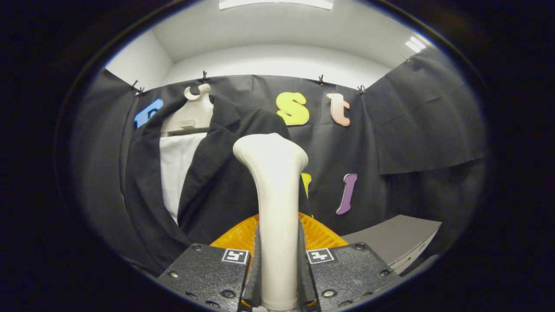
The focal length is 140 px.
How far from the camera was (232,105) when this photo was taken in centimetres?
26.0

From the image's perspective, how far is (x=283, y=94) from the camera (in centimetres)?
73.8

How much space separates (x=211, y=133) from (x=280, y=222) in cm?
18.9

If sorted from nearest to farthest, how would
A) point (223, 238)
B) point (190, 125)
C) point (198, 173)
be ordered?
point (223, 238) → point (198, 173) → point (190, 125)

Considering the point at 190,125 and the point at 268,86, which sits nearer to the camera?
the point at 190,125

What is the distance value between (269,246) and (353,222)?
0.93 metres

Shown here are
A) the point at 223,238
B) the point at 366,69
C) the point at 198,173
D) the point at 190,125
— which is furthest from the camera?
the point at 366,69

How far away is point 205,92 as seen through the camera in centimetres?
27.0

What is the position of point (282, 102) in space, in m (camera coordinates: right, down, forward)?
(0.003, -0.363, 0.728)

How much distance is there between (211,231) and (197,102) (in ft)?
1.00

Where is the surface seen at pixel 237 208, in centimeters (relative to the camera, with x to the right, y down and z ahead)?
(-6.8, 9.1, 19.9)

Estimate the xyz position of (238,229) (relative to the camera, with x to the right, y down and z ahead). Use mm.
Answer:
(-36, 69, 99)

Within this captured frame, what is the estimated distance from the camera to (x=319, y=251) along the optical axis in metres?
0.06

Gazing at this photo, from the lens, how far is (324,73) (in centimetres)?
85.2

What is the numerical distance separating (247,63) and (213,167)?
1075 mm

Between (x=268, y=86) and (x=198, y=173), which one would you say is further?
(x=268, y=86)

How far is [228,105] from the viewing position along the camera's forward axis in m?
0.25

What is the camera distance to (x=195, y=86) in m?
0.66

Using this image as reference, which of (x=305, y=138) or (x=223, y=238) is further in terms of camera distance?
(x=305, y=138)

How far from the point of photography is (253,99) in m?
0.70

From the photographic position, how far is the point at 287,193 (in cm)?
11.7

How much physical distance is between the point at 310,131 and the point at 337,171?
0.30 metres

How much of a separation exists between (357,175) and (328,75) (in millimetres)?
878
